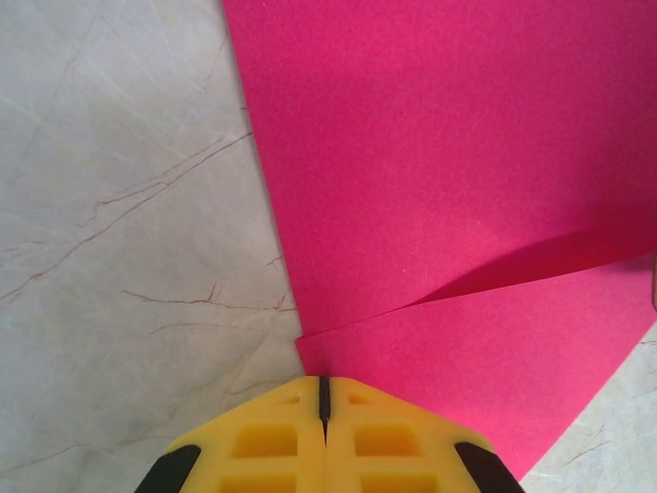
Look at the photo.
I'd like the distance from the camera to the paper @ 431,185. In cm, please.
about 8.6 centimetres
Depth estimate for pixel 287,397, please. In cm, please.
about 8.0 centimetres
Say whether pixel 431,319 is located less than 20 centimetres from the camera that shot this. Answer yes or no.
yes
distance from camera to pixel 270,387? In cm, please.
about 9.1 centimetres
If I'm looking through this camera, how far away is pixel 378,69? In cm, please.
about 7.8 centimetres
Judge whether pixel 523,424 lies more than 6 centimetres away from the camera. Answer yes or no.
yes
